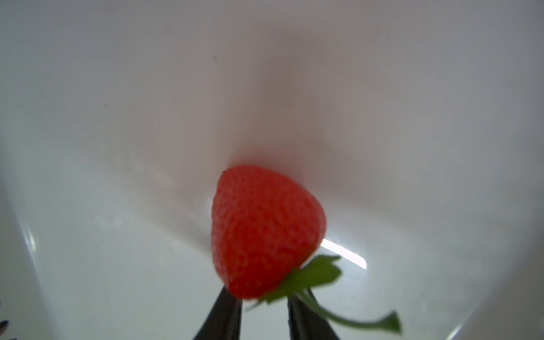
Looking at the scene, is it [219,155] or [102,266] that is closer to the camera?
[219,155]

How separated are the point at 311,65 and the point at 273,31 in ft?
0.052

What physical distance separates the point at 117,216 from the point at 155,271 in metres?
0.034

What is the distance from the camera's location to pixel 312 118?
69 millimetres

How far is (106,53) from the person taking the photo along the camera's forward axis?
6.8cm

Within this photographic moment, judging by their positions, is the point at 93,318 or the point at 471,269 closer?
the point at 471,269

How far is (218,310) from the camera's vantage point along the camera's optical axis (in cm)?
6.7

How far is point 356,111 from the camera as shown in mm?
66

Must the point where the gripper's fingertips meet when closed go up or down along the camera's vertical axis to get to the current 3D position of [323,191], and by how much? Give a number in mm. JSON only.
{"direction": "up", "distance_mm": 41}

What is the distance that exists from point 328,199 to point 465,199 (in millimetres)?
51

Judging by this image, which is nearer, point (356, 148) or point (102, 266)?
point (356, 148)

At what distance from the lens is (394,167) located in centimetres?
7.1

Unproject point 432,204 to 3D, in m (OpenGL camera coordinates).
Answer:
(0.065, -0.014, -0.074)

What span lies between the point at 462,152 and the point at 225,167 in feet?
0.285

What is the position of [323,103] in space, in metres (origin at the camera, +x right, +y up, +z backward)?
(0.020, 0.021, -0.066)

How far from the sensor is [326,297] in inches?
3.82

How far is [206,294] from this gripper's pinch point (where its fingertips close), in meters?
0.038

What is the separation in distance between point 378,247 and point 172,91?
0.341ft

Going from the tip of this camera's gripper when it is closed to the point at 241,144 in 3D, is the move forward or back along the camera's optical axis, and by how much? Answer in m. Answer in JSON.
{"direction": "back", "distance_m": 0.021}

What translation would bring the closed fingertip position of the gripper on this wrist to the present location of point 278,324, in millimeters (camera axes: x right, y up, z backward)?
(6, -33, -12)

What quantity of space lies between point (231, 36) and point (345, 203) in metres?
0.072

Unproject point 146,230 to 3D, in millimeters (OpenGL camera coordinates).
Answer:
(-59, -29, -93)

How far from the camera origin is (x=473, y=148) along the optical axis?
6.6 centimetres

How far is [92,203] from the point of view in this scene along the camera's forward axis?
0.090m

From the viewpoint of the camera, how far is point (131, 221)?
92 millimetres
